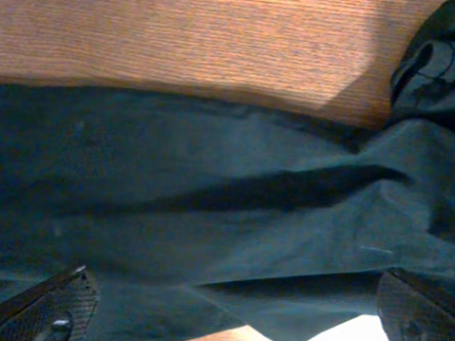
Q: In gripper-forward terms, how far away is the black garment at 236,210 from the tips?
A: 17.1 cm
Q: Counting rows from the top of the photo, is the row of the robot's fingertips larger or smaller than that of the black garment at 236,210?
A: larger
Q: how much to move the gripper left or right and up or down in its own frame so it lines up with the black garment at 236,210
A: 0.2 cm to the left, 8.0 cm down
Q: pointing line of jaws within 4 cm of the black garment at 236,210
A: no
